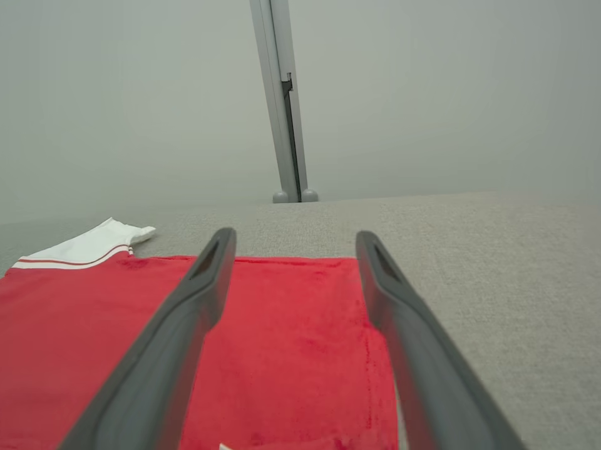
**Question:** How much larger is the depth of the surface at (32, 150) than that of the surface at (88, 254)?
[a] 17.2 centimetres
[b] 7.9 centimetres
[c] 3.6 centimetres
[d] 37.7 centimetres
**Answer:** d

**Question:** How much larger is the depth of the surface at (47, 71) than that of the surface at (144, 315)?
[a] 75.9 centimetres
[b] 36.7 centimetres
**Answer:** b

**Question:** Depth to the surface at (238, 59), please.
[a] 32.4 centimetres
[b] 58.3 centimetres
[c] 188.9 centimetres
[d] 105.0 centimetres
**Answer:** b

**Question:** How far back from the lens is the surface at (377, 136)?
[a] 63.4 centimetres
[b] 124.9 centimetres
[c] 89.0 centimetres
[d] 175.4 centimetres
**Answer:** a

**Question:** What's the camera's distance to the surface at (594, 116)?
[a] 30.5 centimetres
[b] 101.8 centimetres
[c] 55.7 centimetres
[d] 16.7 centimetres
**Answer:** c

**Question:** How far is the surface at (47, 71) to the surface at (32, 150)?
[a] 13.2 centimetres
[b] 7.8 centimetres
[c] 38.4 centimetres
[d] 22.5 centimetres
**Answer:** d

